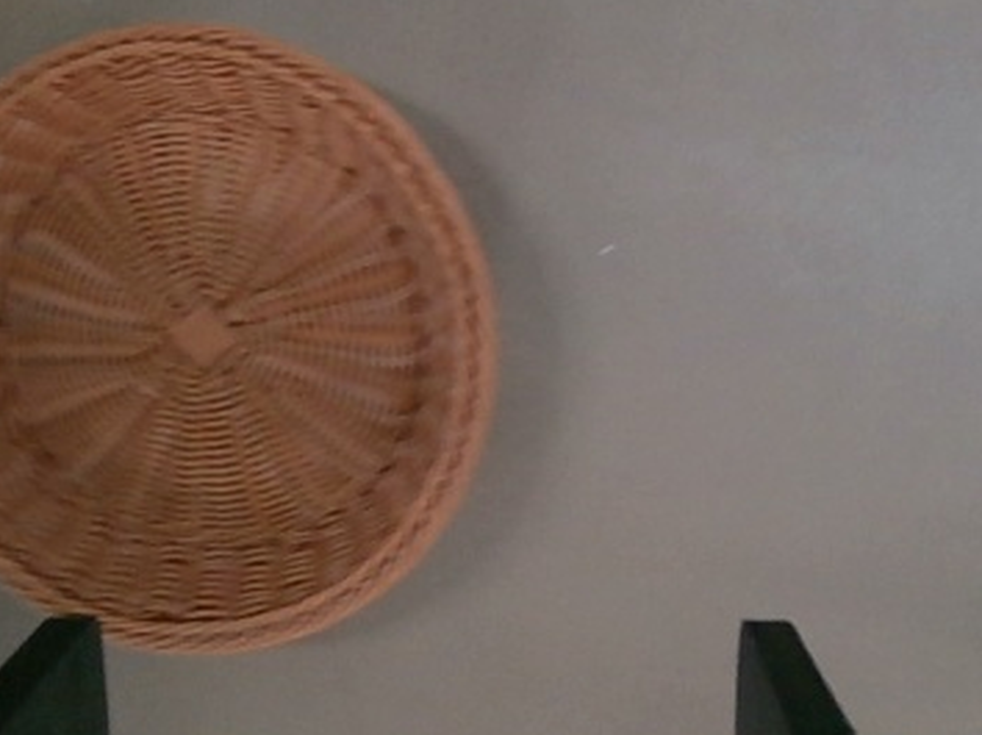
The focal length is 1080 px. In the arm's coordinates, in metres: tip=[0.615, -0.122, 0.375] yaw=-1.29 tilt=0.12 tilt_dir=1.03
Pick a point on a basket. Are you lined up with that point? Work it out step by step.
Basket: at (181, 342)
Spot straight below the gripper: (544, 338)
Offset right in the image ~ -0.179 m
Offset up in the image ~ 0.001 m
Image right, in the arm's axes = (cos(yaw), sin(yaw)) = (cos(-1.29), sin(-1.29)) = (0.277, -0.961)
Image up, in the arm's axes = (-sin(yaw), cos(yaw)) = (0.961, 0.277)
Move = offset right * image right + offset up * image up = -0.179 * (0.277, -0.961) + 0.001 * (0.961, 0.277) = (-0.049, 0.172) m
Target = tip + move = (0.615, -0.122) + (-0.049, 0.172) = (0.566, 0.050) m
Distance to move = sqrt((-0.049)**2 + 0.172**2) = 0.179 m
Lined up (within 0.02 m)? 0.179 >= 0.02, so no
